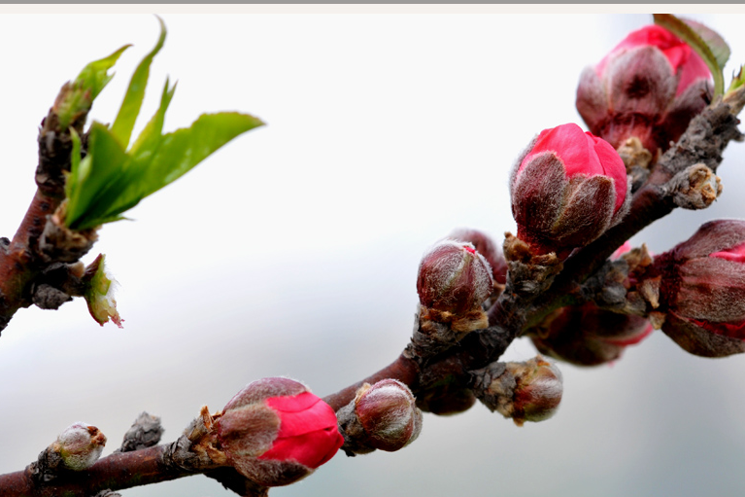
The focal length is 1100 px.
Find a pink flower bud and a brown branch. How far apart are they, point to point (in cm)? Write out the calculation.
Pink flower bud: at (645, 89), depth ≈ 10.5 cm
Brown branch: at (418, 364), depth ≈ 9.3 cm
Difference across the image ≈ 3.3 cm
Depth difference = 10.5 - 9.3 = 1.2 cm
Straight-line distance = √(difference across the image² + depth difference²) = √(3.3² + 1.2²) = 3.5 cm
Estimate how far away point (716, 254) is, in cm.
9.6
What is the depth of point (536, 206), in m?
0.09
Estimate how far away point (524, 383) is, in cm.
9.2
